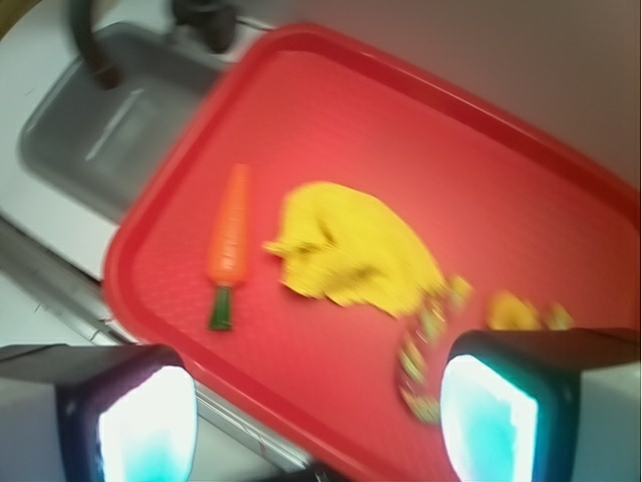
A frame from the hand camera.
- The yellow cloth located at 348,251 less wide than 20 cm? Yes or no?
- yes
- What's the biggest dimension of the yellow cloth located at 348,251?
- 12.6 cm
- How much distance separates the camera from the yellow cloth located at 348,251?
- 23.5 cm
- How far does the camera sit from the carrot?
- 24.0 cm
